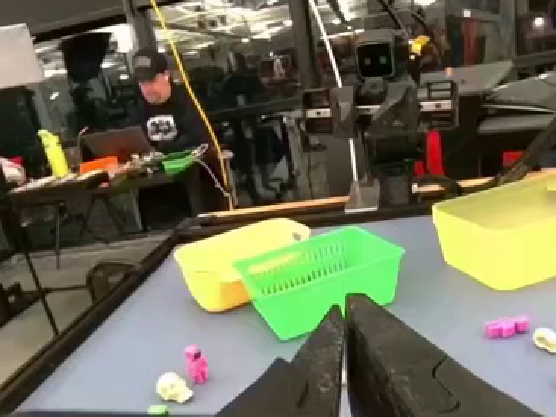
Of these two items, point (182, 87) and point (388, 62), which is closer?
point (388, 62)

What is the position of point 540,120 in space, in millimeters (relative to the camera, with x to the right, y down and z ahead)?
(515, -172, 962)

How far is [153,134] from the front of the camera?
2.569 metres

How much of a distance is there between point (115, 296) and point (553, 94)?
3.151ft

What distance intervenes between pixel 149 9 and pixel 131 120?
1015mm

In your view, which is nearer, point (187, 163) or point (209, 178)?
point (187, 163)

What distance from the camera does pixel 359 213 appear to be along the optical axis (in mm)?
748

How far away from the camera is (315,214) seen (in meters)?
0.819

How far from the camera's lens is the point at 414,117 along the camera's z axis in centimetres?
55.3

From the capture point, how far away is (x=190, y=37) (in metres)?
3.363

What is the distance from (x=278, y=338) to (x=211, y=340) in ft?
0.234

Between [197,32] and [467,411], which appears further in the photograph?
[197,32]

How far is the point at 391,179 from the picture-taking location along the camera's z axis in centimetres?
74.1

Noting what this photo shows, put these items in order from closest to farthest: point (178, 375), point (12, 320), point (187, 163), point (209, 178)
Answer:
point (178, 375) < point (187, 163) < point (209, 178) < point (12, 320)

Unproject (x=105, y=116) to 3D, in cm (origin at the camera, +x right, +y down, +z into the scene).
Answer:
(-119.5, -63.6, 344.2)

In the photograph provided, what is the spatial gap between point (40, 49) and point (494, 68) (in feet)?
10.460

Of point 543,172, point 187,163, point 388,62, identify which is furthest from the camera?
point 187,163

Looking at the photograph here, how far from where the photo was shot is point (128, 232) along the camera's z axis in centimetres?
357.4

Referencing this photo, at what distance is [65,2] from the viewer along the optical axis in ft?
11.363

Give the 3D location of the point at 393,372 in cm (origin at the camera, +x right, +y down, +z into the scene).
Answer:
(1.6, 2.3, 6.8)

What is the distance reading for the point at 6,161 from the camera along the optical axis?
2.482 meters

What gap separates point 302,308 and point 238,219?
430mm

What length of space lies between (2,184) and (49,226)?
149.9cm
